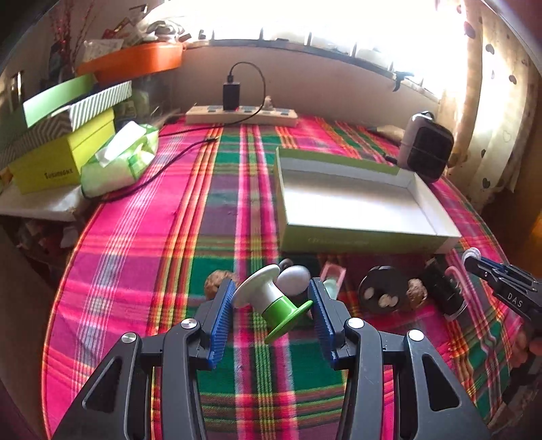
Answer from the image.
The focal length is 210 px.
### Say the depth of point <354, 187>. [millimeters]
Maybe 280 millimeters.

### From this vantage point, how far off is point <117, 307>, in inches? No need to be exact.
Roughly 5 inches.

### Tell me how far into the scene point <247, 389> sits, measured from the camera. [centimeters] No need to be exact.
About 11 centimeters.

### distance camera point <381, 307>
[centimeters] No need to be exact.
The depth is 15 centimeters.

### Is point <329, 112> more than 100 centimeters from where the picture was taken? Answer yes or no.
no

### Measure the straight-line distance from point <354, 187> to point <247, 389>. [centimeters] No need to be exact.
27 centimeters or so.

